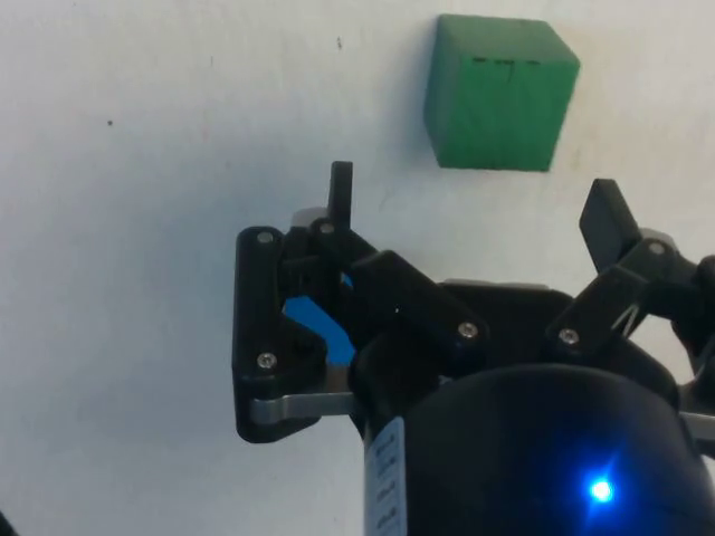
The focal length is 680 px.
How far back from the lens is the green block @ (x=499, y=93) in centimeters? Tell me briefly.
Depth: 27.4 cm.
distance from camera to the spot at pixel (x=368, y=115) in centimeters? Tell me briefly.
Maybe 32.6 cm.
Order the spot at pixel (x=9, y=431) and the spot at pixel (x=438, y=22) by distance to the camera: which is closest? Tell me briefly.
Going with the spot at pixel (x=438, y=22).
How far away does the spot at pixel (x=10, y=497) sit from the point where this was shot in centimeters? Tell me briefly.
That's 48.2 cm.
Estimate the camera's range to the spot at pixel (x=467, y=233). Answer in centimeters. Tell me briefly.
That's 37.2 cm.
